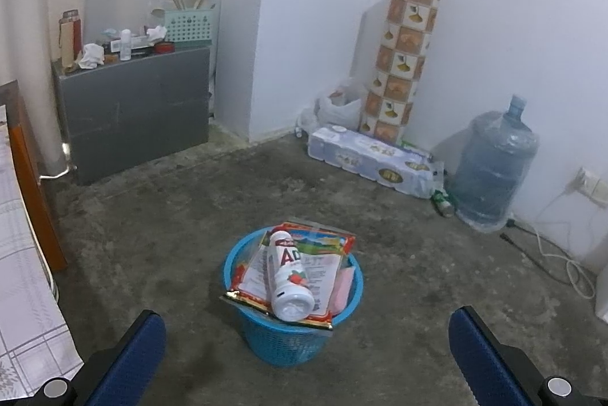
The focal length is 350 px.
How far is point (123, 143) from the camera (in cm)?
109.8
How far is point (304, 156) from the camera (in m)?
1.416
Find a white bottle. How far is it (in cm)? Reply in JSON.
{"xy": [290, 284], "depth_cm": 48.2}
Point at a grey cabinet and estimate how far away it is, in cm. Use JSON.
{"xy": [136, 115], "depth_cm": 108.0}
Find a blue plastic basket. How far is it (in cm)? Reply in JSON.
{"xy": [285, 345], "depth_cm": 61.2}
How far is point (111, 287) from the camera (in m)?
0.772
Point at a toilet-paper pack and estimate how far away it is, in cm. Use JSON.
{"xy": [370, 161], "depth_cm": 131.9}
